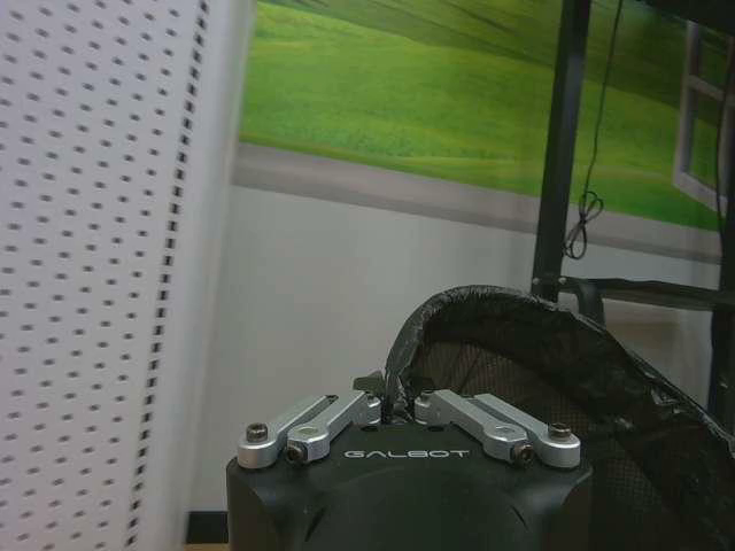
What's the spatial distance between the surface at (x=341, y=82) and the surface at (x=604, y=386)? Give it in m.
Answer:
It's about 0.82 m.
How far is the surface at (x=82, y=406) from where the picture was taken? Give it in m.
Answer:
It's roughly 0.33 m from the lens.
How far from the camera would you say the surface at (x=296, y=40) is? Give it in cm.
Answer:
It's about 90 cm away.
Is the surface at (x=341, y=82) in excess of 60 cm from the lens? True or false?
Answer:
True
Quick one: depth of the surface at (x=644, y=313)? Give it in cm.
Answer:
Around 111 cm.
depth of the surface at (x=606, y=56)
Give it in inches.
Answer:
I'd say 43 in.
